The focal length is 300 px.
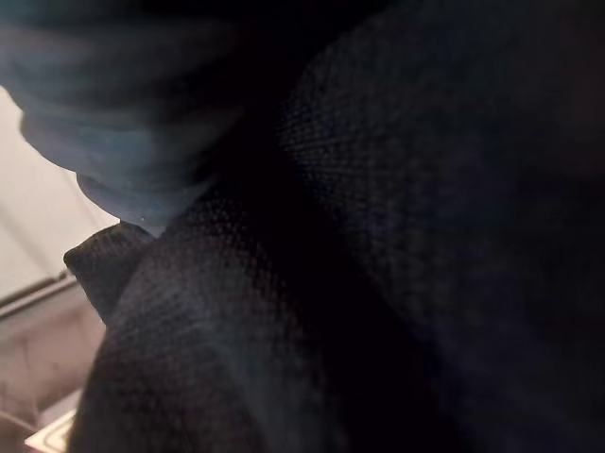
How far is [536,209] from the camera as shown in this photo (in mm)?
36

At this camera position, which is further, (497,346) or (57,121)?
(57,121)

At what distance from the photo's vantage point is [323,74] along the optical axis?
5.6 centimetres

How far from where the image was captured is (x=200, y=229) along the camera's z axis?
0.06 metres

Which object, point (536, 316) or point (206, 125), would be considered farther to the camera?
point (206, 125)

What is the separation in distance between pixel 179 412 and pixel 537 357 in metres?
0.05

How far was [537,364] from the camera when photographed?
3.3cm

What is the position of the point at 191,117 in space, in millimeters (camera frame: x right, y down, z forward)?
(-20, -26, 63)

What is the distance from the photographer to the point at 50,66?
52 mm

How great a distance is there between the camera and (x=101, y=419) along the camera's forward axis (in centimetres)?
5.2

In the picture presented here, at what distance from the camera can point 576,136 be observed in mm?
35

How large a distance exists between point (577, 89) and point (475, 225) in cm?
1.9

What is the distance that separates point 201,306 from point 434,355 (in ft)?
0.13

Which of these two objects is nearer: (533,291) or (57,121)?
(533,291)

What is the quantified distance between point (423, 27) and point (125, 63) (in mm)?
49

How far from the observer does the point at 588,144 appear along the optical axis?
3.5 cm

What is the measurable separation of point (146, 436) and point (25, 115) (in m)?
0.07

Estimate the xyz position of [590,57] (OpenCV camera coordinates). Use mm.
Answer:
(36, -22, 34)

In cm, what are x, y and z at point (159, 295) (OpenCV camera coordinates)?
(-2.6, 1.1, 6.1)

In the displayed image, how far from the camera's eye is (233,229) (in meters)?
0.06

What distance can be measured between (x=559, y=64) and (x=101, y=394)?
3.40 inches
